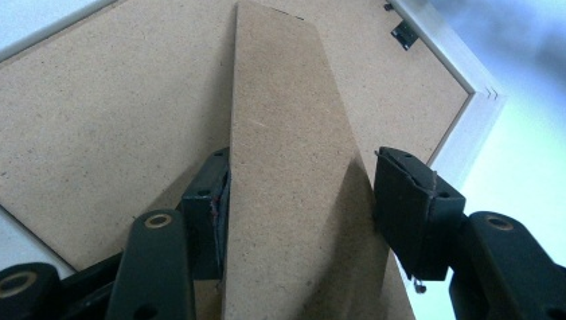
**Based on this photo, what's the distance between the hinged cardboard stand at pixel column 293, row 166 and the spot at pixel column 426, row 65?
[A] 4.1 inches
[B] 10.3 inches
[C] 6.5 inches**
C

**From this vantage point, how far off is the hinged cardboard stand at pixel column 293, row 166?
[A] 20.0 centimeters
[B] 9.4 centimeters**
B

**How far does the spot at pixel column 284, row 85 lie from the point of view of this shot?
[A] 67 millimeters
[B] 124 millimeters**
B

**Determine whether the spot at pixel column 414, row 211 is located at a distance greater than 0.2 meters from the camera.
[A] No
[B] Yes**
A

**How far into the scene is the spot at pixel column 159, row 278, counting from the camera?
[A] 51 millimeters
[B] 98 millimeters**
A

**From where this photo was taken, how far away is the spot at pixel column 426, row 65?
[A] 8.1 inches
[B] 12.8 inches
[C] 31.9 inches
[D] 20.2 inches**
A

